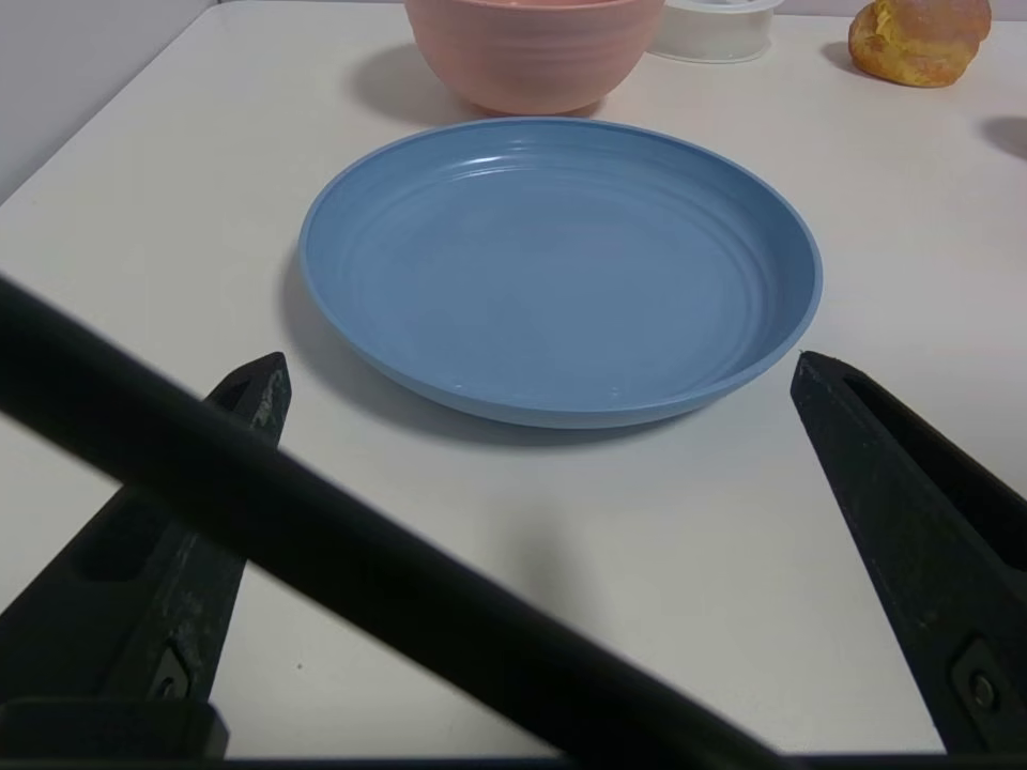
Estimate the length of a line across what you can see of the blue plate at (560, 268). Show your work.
Real size ≈ 19.5 cm
Edge pixels: (304, 273), (821, 273)
Size in the image = 821 − 304 = 517 px
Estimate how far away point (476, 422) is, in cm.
23.8
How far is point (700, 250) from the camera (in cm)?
30.2
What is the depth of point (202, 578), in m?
0.082
